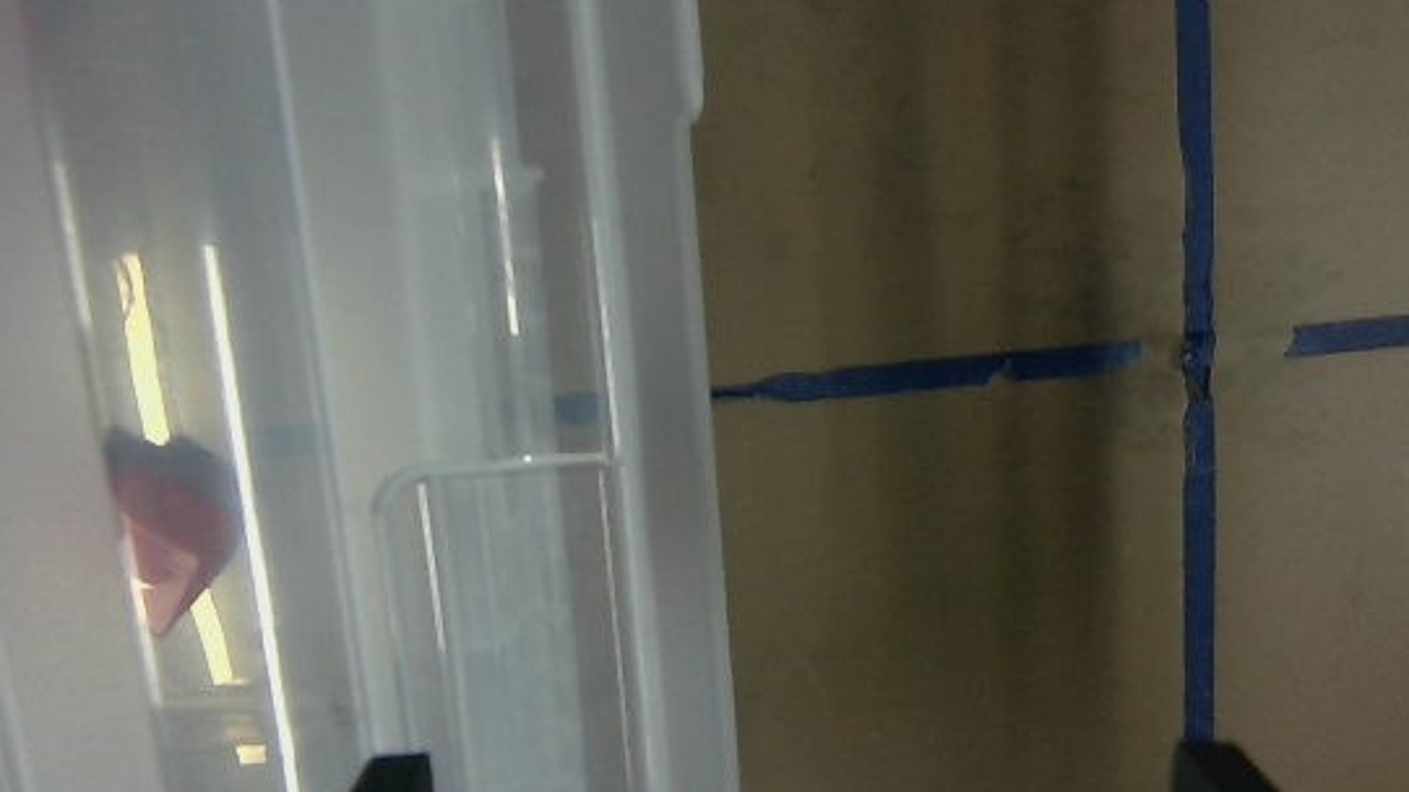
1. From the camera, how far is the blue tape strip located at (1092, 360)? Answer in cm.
37.6 cm
